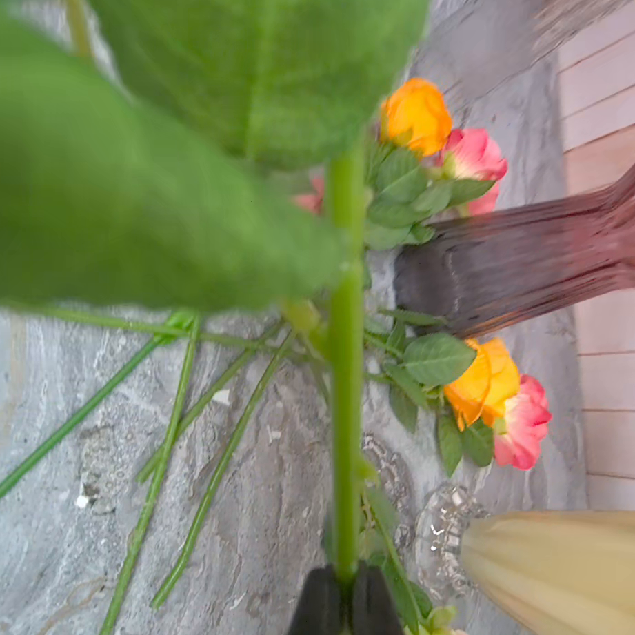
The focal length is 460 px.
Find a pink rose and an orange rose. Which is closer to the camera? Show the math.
Pink rose: pixel (520, 429), depth: about 43.4 cm
Orange rose: pixel (414, 113), depth: about 37.3 cm
Comparison: 37.3 < 43.4
Closer to the camera: orange rose
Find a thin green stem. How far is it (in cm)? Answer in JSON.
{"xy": [5, 486], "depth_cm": 23.7}
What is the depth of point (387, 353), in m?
0.396
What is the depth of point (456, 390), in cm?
38.4
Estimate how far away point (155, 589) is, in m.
0.276
